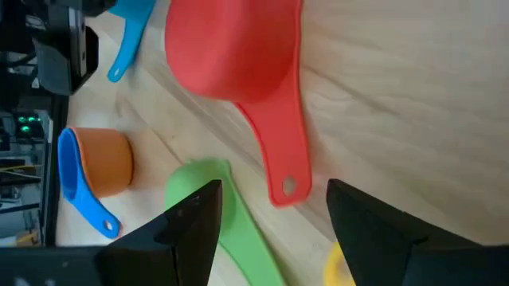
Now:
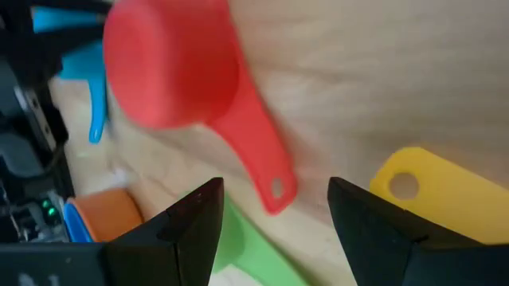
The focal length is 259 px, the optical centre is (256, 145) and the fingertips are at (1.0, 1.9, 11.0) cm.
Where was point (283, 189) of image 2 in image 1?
[295, 188]
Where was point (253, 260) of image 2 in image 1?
[236, 240]
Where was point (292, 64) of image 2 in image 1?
[342, 80]
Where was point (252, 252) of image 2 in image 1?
[238, 233]
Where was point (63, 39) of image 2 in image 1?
out of view
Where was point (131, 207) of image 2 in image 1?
[126, 153]
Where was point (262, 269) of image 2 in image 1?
[242, 250]
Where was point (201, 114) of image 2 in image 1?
[237, 95]
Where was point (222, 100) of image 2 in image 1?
[262, 89]
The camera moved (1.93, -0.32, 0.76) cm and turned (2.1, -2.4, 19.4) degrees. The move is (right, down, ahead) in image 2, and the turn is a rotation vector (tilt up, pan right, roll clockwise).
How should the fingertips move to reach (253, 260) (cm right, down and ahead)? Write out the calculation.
Same point in image 1: (236, 240)
Lens distortion: small
With the camera's turn undone = (236, 240) rotated by (-2.1, 2.4, -19.4) degrees = (281, 250)
Parallax in x = 281 - 253 = 28 px
Pixels from centre = 281 - 256 = 25 px
Depth = (focal length * move right - pixels from centre * move ahead) / parallax = (259 * 1.93 - 25 * 0.76) / 28 = (499.87 - 19) / 28 = 480.87 / 28 = 17.2 cm
Right of the camera = (x - centre x) * depth / focal length = (253 - 256) * 17.2 / 259 = -0.2 cm
Down from the camera = (y - centre y) * depth / focal length = (260 - 145) * 17.2 / 259 = 7.6 cm
Offset = (right, down, depth) - fingertips = (-0.2, 7.6, 17.2) - (1.0, 1.9, 11.0) = (-1.2, 5.7, 6.2) cm
Is that point where the fingertips would close? no
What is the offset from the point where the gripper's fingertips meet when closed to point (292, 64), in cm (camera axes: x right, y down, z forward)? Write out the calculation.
Same point in image 1: (342, 80)
Lens distortion: small
With the camera's turn undone = (342, 80) rotated by (-2.1, 2.4, -19.4) degrees = (328, 62)
Parallax in x = 328 - 292 = 36 px
Pixels from centre = 328 - 256 = 72 px
Depth = (focal length * move right - pixels from centre * move ahead) / parallax = (259 * 1.93 - 72 * 0.76) / 36 = (499.87 - 54.72) / 36 = 445.15 / 36 = 12.4 cm
Right of the camera = (x - centre x) * depth / focal length = (292 - 256) * 12.4 / 259 = 1.7 cm
Down from the camera = (y - centre y) * depth / focal length = (64 - 145) * 12.4 / 259 = -3.9 cm
Offset = (right, down, depth) - fingertips = (1.7, -3.9, 12.4) - (1.0, 1.9, 11.0) = (0.7, -5.8, 1.4) cm
Is that point where the fingertips would close? no
